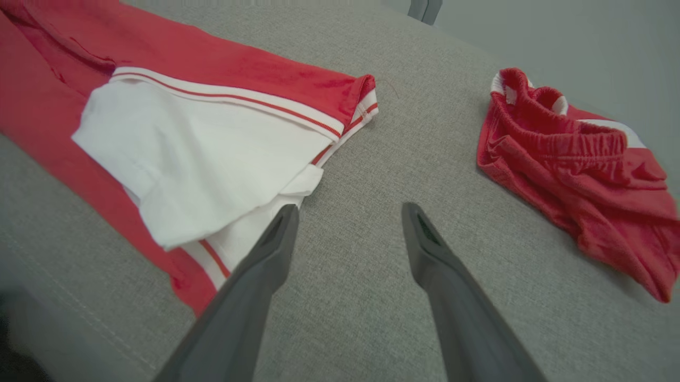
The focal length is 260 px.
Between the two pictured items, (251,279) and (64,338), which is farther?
(64,338)

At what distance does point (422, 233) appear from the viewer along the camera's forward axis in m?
0.09

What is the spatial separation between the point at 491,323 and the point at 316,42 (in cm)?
27.1

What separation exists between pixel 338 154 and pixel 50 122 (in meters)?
0.19

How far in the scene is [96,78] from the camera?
19.3 cm

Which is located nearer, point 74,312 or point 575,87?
point 74,312

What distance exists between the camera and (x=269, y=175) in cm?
15.7

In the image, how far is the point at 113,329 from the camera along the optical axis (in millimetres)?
132

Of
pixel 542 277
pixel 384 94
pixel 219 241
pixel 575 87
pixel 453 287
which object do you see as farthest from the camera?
pixel 575 87

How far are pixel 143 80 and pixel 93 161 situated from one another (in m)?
0.06

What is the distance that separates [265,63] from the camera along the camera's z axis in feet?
0.67

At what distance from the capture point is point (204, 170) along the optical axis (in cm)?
14.0

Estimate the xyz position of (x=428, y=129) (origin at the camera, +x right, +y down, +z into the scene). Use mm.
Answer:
(73, -48, 213)

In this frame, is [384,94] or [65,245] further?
[384,94]

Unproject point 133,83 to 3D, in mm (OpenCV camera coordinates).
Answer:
(-134, -68, 166)

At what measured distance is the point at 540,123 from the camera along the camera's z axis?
18.5 centimetres

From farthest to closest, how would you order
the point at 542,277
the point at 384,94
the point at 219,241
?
the point at 384,94, the point at 542,277, the point at 219,241

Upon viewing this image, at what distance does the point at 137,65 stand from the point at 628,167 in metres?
0.33

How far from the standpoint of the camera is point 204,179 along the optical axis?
0.14m

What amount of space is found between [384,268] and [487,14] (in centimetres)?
66.7

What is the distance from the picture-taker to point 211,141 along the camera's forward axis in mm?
159

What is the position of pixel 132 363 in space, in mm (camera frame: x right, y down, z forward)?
(-104, 88, 126)

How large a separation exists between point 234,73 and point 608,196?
26.6 cm
